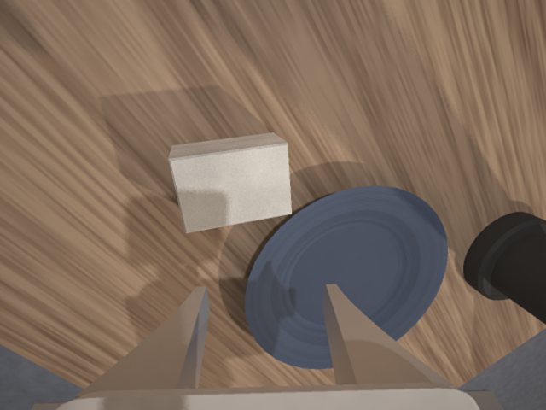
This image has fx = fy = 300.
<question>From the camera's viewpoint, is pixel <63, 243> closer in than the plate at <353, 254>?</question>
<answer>yes</answer>
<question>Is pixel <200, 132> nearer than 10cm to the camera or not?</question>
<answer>no</answer>
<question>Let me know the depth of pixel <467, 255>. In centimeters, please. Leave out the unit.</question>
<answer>29.2</answer>
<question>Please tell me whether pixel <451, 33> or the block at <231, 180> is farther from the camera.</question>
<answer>pixel <451, 33></answer>
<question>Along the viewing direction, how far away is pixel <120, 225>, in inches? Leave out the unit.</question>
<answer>8.0</answer>
